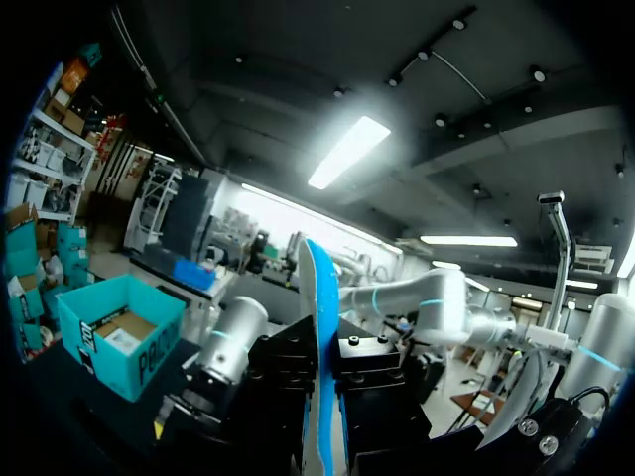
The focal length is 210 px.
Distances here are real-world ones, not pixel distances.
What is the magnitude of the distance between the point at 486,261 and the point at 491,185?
291.5cm

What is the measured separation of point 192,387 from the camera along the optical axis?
253 millimetres

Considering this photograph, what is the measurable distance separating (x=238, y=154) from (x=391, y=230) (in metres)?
4.113

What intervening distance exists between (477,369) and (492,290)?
2329mm

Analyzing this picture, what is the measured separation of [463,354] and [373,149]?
167.64 inches

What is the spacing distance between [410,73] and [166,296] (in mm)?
2448

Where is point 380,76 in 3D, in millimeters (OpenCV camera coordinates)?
(582, -1689, 1570)

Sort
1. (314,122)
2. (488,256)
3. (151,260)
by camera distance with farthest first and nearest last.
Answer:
(488,256) > (314,122) > (151,260)

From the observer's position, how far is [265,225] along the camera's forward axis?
4693mm

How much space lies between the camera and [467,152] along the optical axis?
1.660 metres

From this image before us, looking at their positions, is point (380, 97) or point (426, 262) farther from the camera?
point (426, 262)

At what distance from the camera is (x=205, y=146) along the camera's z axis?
361.7 cm

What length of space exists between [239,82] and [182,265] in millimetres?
2509

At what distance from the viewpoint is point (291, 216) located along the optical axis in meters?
4.802

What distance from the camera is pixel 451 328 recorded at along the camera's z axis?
0.369 m

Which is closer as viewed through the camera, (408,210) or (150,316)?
(150,316)

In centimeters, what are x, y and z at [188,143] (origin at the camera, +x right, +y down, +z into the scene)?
(-286.0, -212.1, 339.4)

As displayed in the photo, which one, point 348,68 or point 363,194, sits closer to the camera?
point 348,68

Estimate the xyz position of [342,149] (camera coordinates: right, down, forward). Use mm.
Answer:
(223, -1062, 2197)

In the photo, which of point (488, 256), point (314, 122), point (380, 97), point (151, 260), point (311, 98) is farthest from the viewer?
point (488, 256)

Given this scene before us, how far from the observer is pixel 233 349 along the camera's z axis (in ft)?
1.122

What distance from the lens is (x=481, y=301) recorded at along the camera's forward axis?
4.140 m

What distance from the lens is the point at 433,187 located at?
9.282 ft
